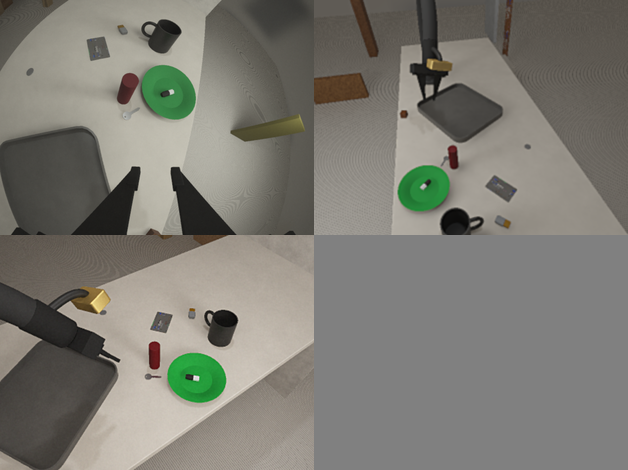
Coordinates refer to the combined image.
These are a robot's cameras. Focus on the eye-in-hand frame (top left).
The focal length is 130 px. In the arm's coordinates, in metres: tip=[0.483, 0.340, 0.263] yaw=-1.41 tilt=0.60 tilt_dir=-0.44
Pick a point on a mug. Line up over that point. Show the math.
Mug: pixel (161, 37)
Spot straight below the gripper: (124, 158)
Gap right in the image ≈ 0.062 m
Gap up in the image ≈ 0.311 m
Image right, in the arm's axes = (cos(yaw), sin(yaw)) = (cos(-1.41), sin(-1.41)) = (0.160, -0.987)
Image up, in the arm's axes = (-sin(yaw), cos(yaw)) = (0.987, 0.160)
Move = gap right × image right + gap up × image up = 0.062 × (0.160, -0.987) + 0.311 × (0.987, 0.160) = (0.317, -0.011) m
New position = tip + move = (0.483, 0.340) + (0.317, -0.011) = (0.800, 0.329) m
Length of the move = √(0.317² + (-0.011)²) = 0.317 m
Lined up before moving (within 0.02 m)? 0.317 ≥ 0.02, so no
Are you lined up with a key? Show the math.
Key: pixel (129, 114)
Spot straight below the gripper: (124, 158)
Gap right in the image ≈ 0.007 m
Gap up in the image ≈ 0.100 m
Image right, in the arm's axes = (cos(yaw), sin(yaw)) = (cos(-1.41), sin(-1.41)) = (0.160, -0.987)
Image up, in the arm's axes = (-sin(yaw), cos(yaw)) = (0.987, 0.160)
Move = gap right × image right + gap up × image up = 0.007 × (0.160, -0.987) + 0.100 × (0.987, 0.160) = (0.100, 0.009) m
New position = tip + move = (0.483, 0.340) + (0.100, 0.009) = (0.583, 0.349) m
Length of the move = √(0.100² + 0.009²) = 0.100 m
Lined up (within 0.02 m)? 0.100 ≥ 0.02, so no
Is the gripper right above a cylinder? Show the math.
Cylinder: pixel (127, 88)
Spot straight below the gripper: (124, 158)
Gap right in the image ≈ -0.014 m, after correcting for the viewing angle (in raw pixels, the point is right of the landing spot)
Gap up in the image ≈ 0.123 m
Image right, in the arm's axes = (cos(yaw), sin(yaw)) = (cos(-1.41), sin(-1.41)) = (0.160, -0.987)
Image up, in the arm's axes = (-sin(yaw), cos(yaw)) = (0.987, 0.160)
Move = gap right × image right + gap up × image up = -0.014 × (0.160, -0.987) + 0.123 × (0.987, 0.160) = (0.119, 0.033) m
New position = tip + move = (0.483, 0.340) + (0.119, 0.033) = (0.602, 0.373) m
Length of the move = √(0.119² + 0.033²) = 0.123 m
Lined up (within 0.02 m)? 0.123 ≥ 0.02, so no
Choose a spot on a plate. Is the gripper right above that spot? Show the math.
Plate: pixel (165, 82)
Spot straight below the gripper: (124, 158)
Gap right in the image ≈ 0.098 m
Gap up in the image ≈ 0.200 m
Image right, in the arm's axes = (cos(yaw), sin(yaw)) = (cos(-1.41), sin(-1.41)) = (0.160, -0.987)
Image up, in the arm's axes = (-sin(yaw), cos(yaw)) = (0.987, 0.160)
Move = gap right × image right + gap up × image up = 0.098 × (0.160, -0.987) + 0.200 × (0.987, 0.160) = (0.213, -0.065) m
New position = tip + move = (0.483, 0.340) + (0.213, -0.065) = (0.696, 0.275) m
Length of the move = √(0.213² + (-0.065)²) = 0.223 m
Lined up (within 0.02 m)? 0.223 ≥ 0.02, so no
